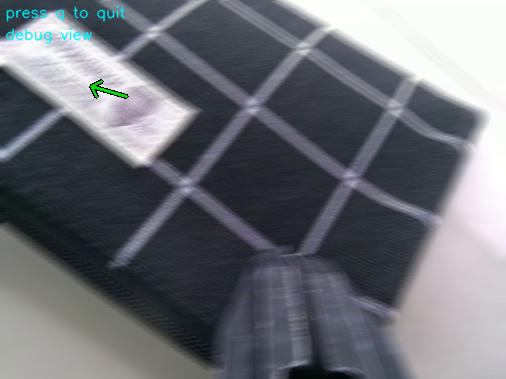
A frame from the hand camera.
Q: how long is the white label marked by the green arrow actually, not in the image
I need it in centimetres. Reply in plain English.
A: Roughly 6 cm.
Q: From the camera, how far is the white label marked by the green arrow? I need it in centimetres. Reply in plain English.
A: The depth is 11 cm.
